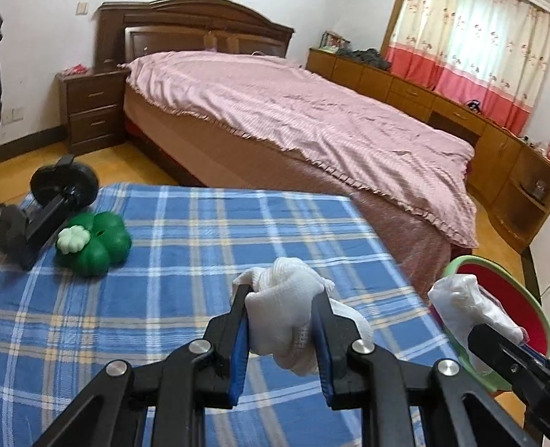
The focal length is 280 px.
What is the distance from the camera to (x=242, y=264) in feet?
1.070

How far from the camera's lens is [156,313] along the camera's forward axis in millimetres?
246

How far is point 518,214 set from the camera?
5.893 ft

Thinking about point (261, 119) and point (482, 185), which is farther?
point (482, 185)

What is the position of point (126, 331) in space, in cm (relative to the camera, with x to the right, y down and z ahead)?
(-13.8, 10.0, 22.1)

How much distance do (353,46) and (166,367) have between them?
3.970 meters

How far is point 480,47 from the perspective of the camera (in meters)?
2.037

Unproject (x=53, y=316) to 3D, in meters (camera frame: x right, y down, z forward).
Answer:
(-0.220, 0.092, 0.203)

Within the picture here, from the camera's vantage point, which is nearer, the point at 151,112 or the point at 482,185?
the point at 151,112

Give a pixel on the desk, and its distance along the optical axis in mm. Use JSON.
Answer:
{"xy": [152, 284], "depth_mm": 273}

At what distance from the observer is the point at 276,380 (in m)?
0.220

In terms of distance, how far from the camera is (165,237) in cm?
33.2

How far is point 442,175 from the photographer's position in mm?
821

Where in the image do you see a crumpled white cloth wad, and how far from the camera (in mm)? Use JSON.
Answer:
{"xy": [284, 317], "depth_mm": 102}

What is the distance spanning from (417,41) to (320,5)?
1.269 metres

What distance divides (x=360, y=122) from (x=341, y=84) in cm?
209.5

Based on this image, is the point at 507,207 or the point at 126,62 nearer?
the point at 126,62

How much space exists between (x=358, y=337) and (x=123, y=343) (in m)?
0.219

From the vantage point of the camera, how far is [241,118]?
40.61 inches
